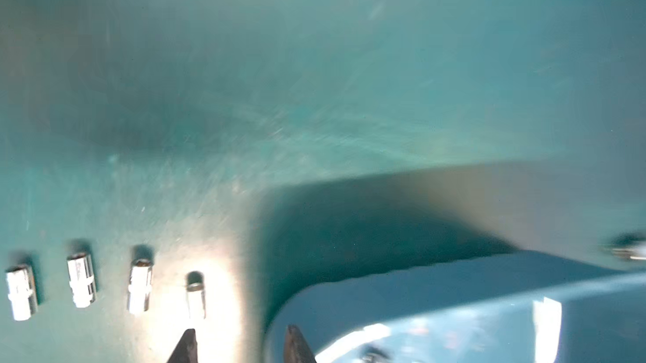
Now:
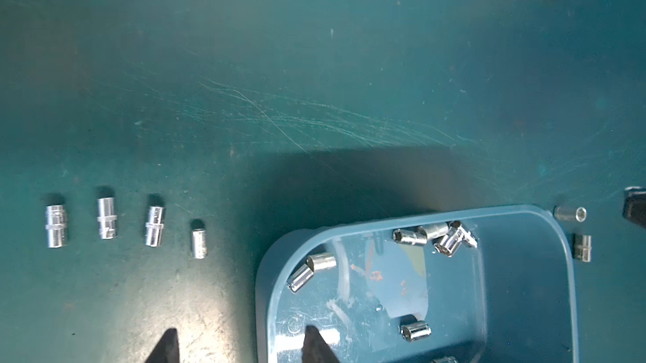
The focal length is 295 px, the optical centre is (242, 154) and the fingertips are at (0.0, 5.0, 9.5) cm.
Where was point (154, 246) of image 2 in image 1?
[141, 313]
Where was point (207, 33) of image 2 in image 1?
[200, 31]
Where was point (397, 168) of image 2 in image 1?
[454, 195]
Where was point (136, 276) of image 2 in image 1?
[122, 350]
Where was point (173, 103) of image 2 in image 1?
[158, 128]
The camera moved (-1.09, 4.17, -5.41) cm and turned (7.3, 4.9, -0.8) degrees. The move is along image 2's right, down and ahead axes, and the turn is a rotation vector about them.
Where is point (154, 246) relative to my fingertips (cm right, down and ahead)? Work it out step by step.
Same point in image 1: (141, 313)
Lens distortion: small
With the camera's turn undone = (141, 313) rotated by (-7.3, -4.9, 0.8) degrees = (99, 371)
Disparity in y = 371 - 246 = 125 px
Pixels from centre = 371 - 154 = 217 px
Depth = (focal length × move down - pixels from centre × move ahead) / disparity = (295 × 4.17 - 217 × (-5.41)) / 125 = (1230.15 - (-1173.97)) / 125 = 2404.12 / 125 = 19.2 cm
Right of the camera ≈ -5.7 cm
Down from the camera ≈ 5.6 cm
Offset = (right, down, depth) - fingertips = (-5.7, 5.6, 19.2) - (0.0, 5.0, 9.5) = (-5.7, 0.6, 9.7) cm
Would closing now pinch that exact spot? no
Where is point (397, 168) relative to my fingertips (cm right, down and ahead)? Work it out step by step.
Same point in image 1: (454, 195)
Lens distortion: small
With the camera's turn undone = (454, 195) rotated by (-7.3, -4.9, 0.8) degrees = (422, 234)
Disparity in y = 234 - 168 = 66 px
Pixels from centre = 234 - 154 = 80 px
Depth = (focal length × move down - pixels from centre × move ahead) / disparity = (295 × 4.17 - 80 × (-5.41)) / 66 = (1230.15 - (-432.8)) / 66 = 1662.95 / 66 = 25.2 cm
Right of the camera = (x - centre x) × depth / focal length = (397 - 242) × 25.2 / 295 = 13.2 cm
Down from the camera = (y - centre y) × depth / focal length = (168 - 154) × 25.2 / 295 = 1.2 cm
Offset = (right, down, depth) - fingertips = (13.2, 1.2, 25.2) - (0.0, 5.0, 9.5) = (13.2, -3.8, 15.7) cm
Would closing now pinch that exact spot? no
